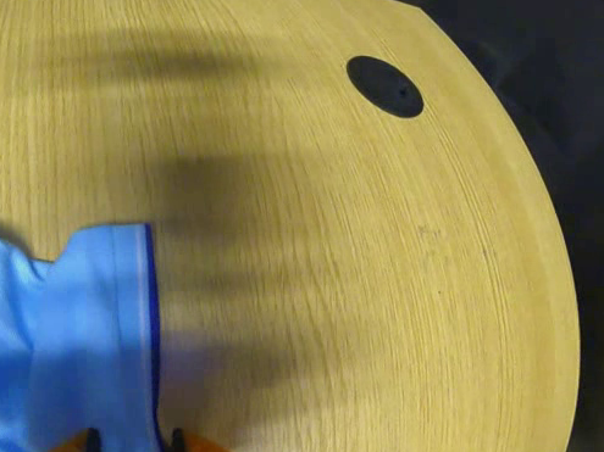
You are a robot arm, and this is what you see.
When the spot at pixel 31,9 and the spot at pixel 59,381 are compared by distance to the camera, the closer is the spot at pixel 59,381.
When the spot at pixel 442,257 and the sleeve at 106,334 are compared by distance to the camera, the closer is the sleeve at 106,334.
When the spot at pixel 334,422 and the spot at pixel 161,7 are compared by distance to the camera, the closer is the spot at pixel 334,422.
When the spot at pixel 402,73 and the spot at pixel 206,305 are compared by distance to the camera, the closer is the spot at pixel 206,305.
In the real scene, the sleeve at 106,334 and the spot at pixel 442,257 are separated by 162 mm, point to point.
